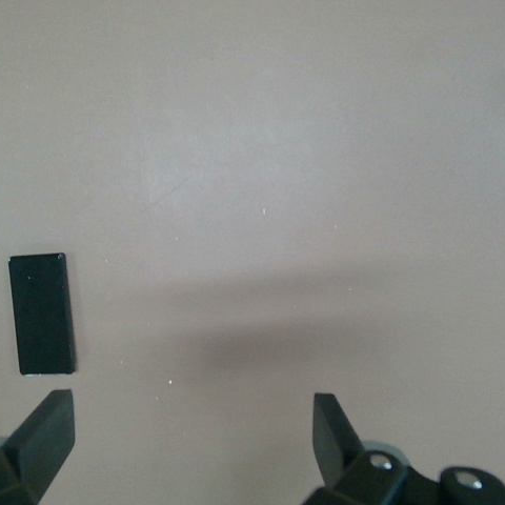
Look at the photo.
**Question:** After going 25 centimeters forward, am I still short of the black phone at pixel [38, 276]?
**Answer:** Yes

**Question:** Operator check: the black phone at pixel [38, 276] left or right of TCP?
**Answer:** Left

